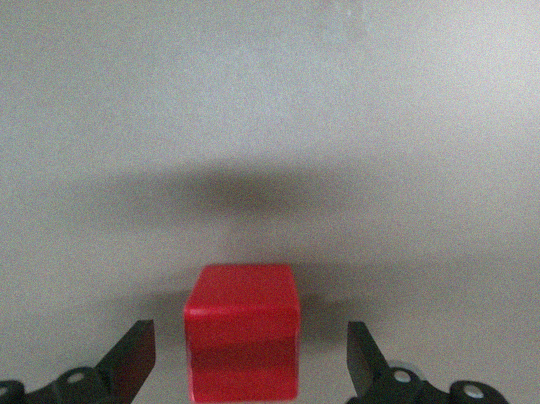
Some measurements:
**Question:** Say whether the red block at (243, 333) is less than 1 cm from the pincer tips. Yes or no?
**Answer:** No

